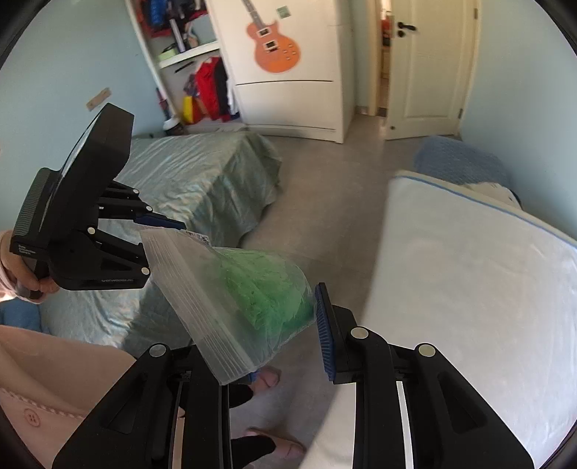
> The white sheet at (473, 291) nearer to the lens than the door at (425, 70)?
yes
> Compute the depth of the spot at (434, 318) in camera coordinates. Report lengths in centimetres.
19.5
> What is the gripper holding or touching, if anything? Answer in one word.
Bag
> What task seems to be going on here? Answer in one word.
Bagging
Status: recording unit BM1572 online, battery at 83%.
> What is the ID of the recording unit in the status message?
BM1572
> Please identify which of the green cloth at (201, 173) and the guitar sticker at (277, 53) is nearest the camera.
green cloth
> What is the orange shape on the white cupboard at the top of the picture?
It is a picture or sticker of an electric guitar.
